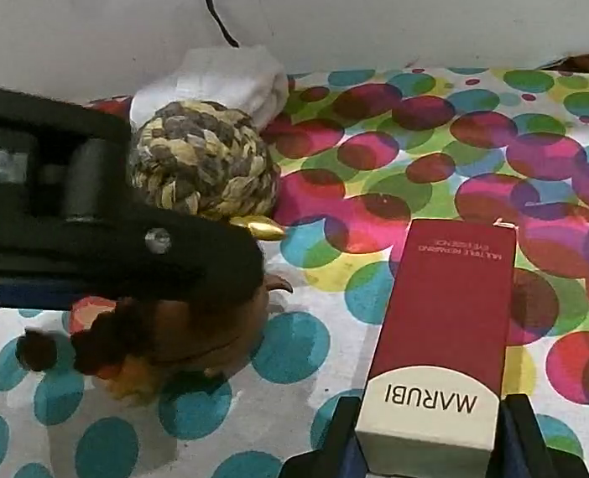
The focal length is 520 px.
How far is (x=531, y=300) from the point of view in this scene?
13.6 centimetres

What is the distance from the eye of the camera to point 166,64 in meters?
0.29

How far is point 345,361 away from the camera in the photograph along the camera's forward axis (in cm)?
14.0

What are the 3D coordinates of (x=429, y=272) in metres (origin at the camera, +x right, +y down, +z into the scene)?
(0.031, 0.008, 0.117)

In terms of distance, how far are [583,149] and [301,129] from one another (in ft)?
0.39

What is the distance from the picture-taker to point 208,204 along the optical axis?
154 mm

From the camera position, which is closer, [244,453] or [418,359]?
[418,359]

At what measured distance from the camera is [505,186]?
0.561 ft

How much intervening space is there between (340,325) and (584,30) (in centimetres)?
18.7

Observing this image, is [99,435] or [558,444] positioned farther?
[99,435]

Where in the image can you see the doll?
(181, 333)

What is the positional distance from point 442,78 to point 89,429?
21.0cm

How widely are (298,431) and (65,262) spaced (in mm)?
77

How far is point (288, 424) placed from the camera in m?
0.13

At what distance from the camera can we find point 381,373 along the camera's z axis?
0.10 meters

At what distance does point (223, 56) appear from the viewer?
21.5 centimetres

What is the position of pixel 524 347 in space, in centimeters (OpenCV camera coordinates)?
(6.1, 2.9, 12.7)

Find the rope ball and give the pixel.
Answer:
[202,163]
